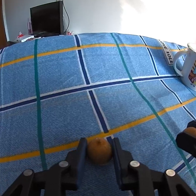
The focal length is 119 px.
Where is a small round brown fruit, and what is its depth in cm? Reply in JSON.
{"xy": [99, 152], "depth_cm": 10.0}
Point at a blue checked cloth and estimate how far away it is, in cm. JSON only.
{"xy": [64, 105], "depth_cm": 15.4}
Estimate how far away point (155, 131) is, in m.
0.140
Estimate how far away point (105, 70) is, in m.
0.193
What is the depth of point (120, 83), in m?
0.191
